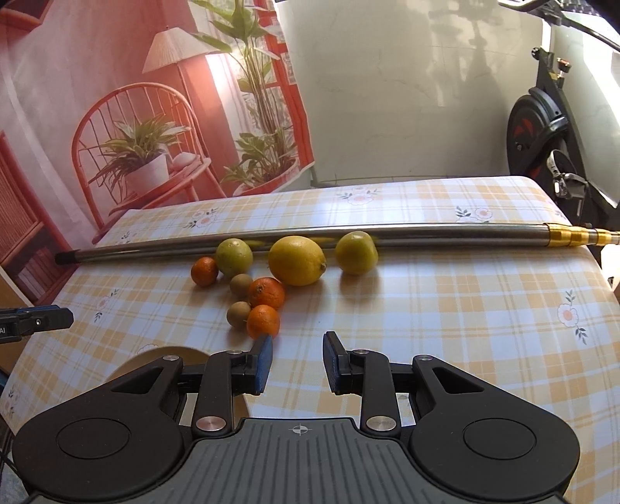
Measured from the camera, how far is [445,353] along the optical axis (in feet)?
0.737

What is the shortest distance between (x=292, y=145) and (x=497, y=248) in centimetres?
100.7

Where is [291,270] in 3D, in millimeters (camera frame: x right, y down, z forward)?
(-7, -1, 298)

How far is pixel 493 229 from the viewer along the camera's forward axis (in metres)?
0.279

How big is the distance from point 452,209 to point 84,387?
1.830ft

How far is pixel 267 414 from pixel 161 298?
0.763ft

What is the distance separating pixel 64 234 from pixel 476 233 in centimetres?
90.5

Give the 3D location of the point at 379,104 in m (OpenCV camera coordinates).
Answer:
(0.375, -0.768, 1.135)

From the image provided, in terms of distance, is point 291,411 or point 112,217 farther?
point 112,217

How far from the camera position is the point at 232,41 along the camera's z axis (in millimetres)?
740

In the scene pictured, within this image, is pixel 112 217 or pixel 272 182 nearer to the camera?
pixel 112 217

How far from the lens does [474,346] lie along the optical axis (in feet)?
0.718

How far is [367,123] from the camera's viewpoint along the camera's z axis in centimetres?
121.4

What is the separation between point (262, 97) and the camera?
0.929 metres

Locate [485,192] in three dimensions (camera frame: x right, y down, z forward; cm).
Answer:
(29.7, -12.5, 37.6)

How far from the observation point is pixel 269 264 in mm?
312

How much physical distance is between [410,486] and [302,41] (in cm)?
140.9

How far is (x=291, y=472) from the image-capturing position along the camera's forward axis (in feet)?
0.146

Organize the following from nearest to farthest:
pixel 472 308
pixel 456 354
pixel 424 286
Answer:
1. pixel 456 354
2. pixel 472 308
3. pixel 424 286

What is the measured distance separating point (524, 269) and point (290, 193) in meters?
0.387

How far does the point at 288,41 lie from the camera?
0.939m

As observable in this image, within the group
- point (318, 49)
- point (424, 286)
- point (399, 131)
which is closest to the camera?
point (424, 286)

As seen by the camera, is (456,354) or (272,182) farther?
(272,182)
